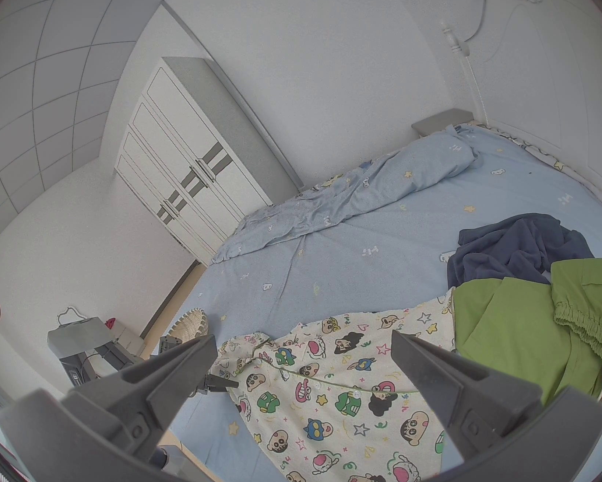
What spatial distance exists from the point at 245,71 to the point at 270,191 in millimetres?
1097

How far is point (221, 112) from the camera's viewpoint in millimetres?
1269

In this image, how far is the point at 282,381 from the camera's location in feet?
1.234

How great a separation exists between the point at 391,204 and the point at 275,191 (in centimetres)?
110.7

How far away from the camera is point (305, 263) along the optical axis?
70.8 centimetres

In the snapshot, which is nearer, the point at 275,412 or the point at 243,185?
the point at 275,412

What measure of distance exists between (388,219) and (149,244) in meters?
3.633

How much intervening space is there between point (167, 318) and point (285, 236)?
301.7 centimetres

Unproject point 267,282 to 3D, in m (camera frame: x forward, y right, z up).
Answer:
(0.751, -0.137, -0.168)

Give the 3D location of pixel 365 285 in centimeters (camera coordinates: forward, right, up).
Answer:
(47.7, 16.9, -11.5)

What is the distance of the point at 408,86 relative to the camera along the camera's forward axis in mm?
1077

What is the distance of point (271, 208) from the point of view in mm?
1383

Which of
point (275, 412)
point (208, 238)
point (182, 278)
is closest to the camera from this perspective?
point (275, 412)

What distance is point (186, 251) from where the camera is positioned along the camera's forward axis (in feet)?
10.875

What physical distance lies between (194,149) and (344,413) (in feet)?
5.777

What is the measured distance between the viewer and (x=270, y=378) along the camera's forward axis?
0.384 meters

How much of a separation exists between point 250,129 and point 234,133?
259 millimetres

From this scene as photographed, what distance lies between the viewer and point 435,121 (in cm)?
103.2

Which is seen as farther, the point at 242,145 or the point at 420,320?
the point at 242,145

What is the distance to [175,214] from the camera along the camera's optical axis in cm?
190.0

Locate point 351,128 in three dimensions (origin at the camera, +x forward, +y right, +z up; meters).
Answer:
(1.428, 0.421, 0.934)

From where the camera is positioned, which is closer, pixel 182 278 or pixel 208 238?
pixel 208 238

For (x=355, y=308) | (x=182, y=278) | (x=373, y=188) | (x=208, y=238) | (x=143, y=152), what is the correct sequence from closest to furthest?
(x=355, y=308) < (x=373, y=188) < (x=143, y=152) < (x=208, y=238) < (x=182, y=278)
